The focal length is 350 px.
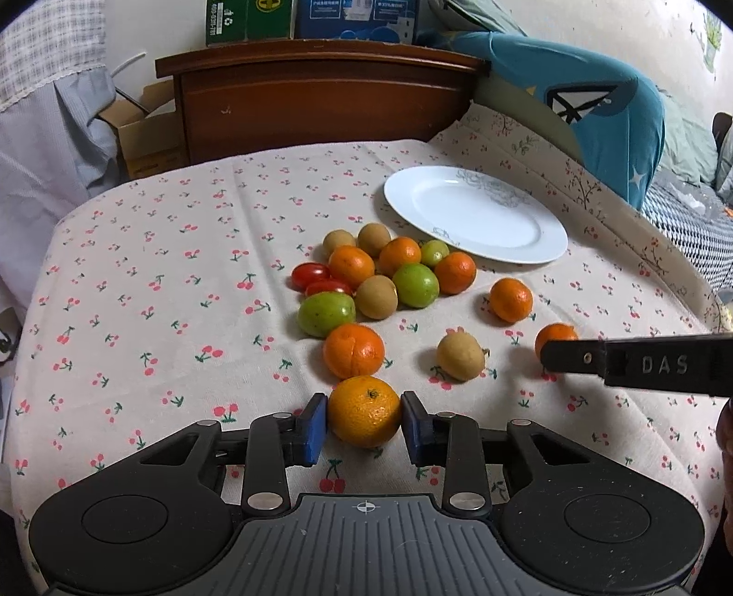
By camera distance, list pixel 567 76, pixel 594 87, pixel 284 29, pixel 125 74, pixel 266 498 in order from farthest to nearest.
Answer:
1. pixel 125 74
2. pixel 284 29
3. pixel 567 76
4. pixel 594 87
5. pixel 266 498

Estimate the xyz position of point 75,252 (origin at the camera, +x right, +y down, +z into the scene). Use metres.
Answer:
(-0.293, -0.051, 0.254)

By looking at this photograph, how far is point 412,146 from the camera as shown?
1.606 feet

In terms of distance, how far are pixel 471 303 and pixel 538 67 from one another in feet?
1.215

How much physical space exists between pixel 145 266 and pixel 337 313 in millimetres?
180

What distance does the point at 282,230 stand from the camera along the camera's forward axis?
0.972ft

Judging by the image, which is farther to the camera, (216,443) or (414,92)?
(414,92)

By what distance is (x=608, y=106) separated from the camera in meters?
0.270

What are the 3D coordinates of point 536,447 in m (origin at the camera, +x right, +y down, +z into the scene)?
(0.044, 0.038, 0.076)

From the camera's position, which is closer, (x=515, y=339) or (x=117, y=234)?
(x=515, y=339)

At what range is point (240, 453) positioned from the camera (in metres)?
0.090

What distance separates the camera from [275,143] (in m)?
0.465

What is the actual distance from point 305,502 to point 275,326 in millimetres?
165

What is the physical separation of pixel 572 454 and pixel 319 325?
6.02 inches

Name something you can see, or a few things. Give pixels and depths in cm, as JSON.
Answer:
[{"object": "mandarin", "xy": [364, 410], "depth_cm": 13.3}]

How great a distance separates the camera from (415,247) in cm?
25.5

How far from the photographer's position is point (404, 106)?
478 mm

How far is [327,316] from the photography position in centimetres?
19.8
